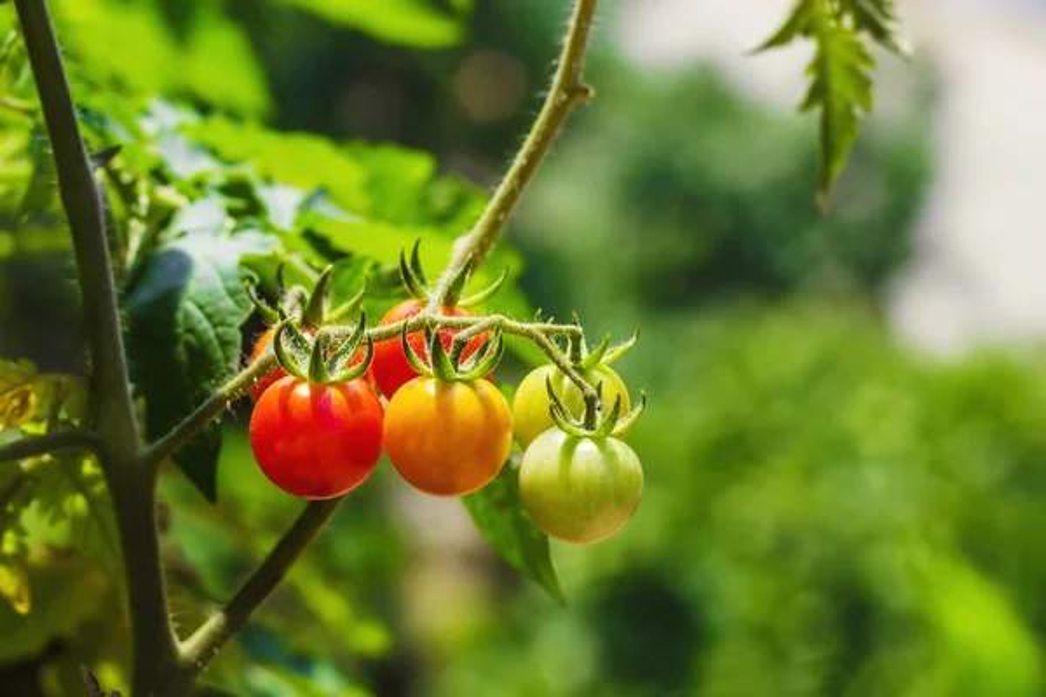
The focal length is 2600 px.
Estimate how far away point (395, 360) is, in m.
0.560
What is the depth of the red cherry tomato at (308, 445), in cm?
53.8
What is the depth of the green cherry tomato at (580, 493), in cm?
53.5
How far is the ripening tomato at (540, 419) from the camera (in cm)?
55.5
